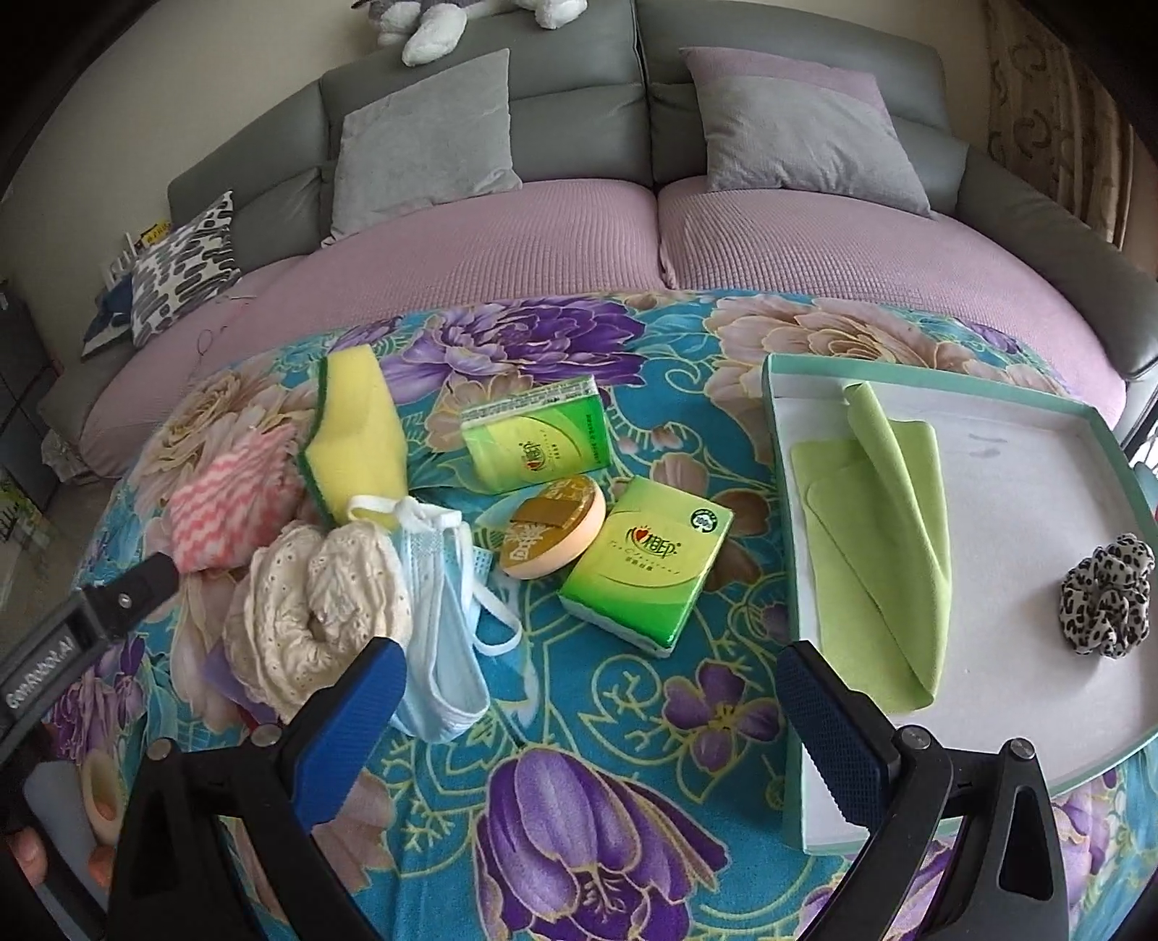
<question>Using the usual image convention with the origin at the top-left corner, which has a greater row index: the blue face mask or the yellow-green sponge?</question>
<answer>the blue face mask</answer>
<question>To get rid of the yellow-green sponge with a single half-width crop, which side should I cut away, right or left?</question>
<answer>left</answer>
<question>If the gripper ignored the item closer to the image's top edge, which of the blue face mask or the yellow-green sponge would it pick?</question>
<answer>the blue face mask</answer>
